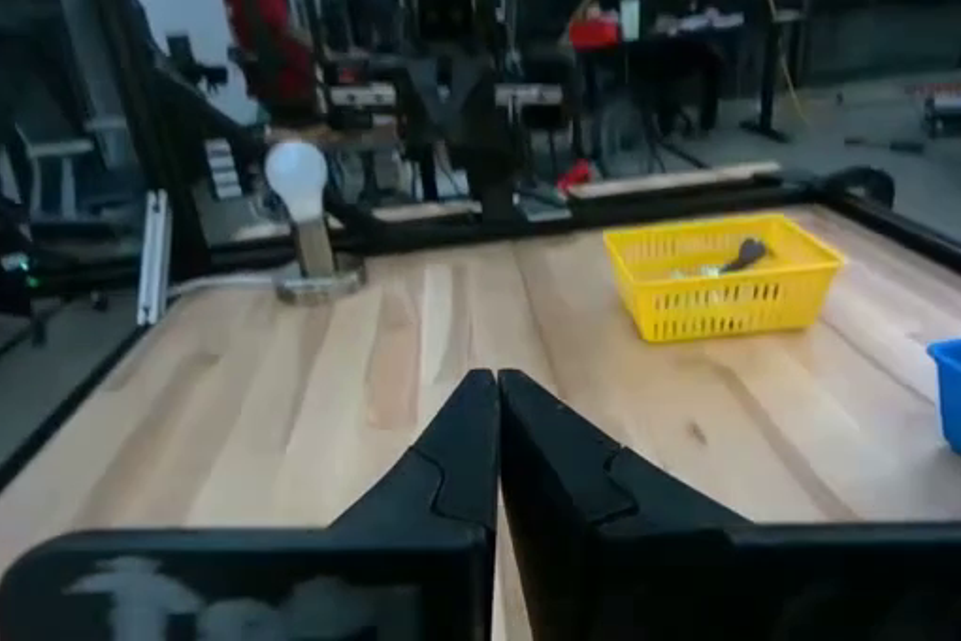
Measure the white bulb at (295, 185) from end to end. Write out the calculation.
Real size ≈ 7.8 cm
Endpoints: (295, 140), (295, 221)
Size in pixels = 221 - 140 = 81 px
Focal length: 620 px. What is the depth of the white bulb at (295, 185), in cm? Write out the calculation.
Depth = focal length × real size / size in pixels = 620 × 7.8 / 81 = 59.7 cm
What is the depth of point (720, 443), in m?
0.357
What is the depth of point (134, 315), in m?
0.642
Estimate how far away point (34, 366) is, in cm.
240.8
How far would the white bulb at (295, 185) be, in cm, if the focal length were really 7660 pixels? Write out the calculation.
Depth = focal length × real size / size in pixels = 7660 × 7.8 / 81 = 737.6 cm
